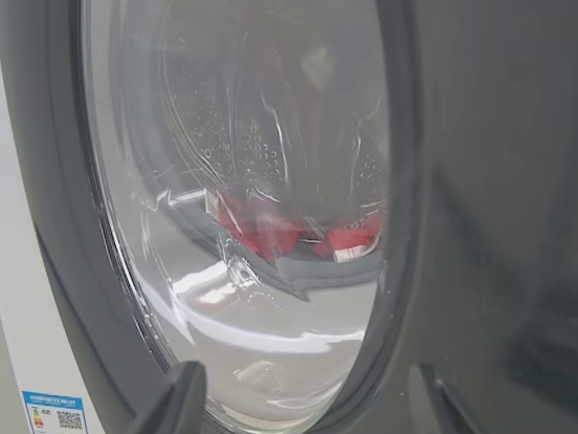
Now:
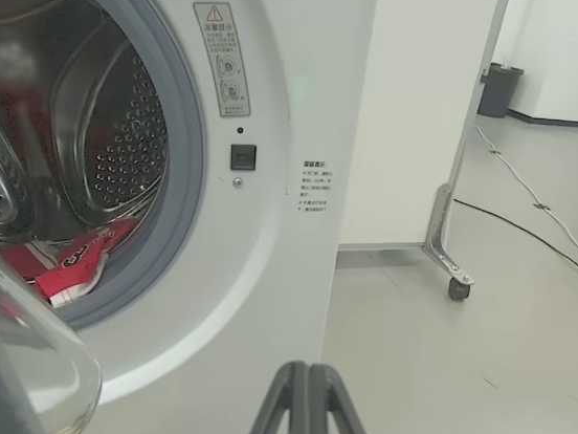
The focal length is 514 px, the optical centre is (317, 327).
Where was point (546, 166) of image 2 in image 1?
out of view
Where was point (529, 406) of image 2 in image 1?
out of view
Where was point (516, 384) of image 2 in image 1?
out of view
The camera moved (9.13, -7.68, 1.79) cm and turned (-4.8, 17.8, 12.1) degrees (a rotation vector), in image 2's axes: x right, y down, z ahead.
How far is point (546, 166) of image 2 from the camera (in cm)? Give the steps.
Match in image 1: out of view, so can't triangulate
Estimated depth ≈ 239.5 cm
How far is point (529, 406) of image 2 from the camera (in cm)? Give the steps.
Match in image 1: out of view, so can't triangulate
Estimated depth ≈ 98.0 cm
